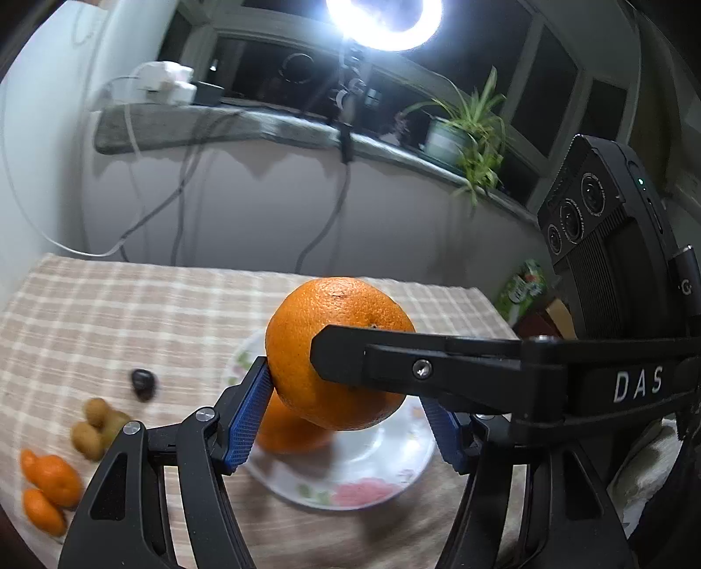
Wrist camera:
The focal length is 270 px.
What's nearer the camera in this picture, the spot at pixel <209, 307> or the spot at pixel <473, 85>? The spot at pixel <209, 307>
What's nearer the camera in this picture, the spot at pixel <154, 402> or the spot at pixel <247, 229>? The spot at pixel <154, 402>
What's nearer the camera in this picture, the spot at pixel <453, 144> or the spot at pixel <150, 123>? The spot at pixel <150, 123>
